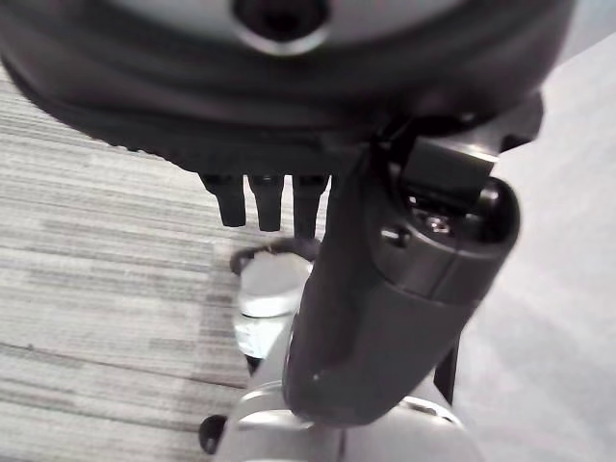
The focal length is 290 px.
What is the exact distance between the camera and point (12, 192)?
59.0 centimetres

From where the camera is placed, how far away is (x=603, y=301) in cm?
41.9

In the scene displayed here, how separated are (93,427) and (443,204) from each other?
0.821 meters

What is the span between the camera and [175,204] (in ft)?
2.116

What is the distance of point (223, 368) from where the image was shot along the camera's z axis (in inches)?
25.40

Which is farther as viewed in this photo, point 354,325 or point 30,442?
point 30,442

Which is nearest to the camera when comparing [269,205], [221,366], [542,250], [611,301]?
[269,205]

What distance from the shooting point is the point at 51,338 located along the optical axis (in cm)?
58.9

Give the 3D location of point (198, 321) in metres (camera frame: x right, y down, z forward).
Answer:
(-0.242, 0.184, 0.641)

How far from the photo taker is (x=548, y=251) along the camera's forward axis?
1.697ft

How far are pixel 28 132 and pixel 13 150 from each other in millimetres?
48

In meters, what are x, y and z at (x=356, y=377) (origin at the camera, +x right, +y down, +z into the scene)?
(0.012, 0.034, 0.071)

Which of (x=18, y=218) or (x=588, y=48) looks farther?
(x=18, y=218)

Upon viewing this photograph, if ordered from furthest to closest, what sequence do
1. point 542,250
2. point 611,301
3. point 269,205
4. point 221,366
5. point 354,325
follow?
point 221,366 > point 542,250 > point 611,301 > point 269,205 > point 354,325

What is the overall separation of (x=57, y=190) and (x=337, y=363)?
0.766 metres

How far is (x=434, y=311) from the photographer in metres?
0.052

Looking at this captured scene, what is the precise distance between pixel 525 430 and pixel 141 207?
34.07 inches

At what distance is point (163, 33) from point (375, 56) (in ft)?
0.100

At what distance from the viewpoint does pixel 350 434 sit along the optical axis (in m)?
0.128

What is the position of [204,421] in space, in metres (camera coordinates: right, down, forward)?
(-0.222, 0.391, 0.620)

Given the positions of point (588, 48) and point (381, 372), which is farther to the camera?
point (588, 48)

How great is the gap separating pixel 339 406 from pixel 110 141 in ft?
0.279

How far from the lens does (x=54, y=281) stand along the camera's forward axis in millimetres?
596
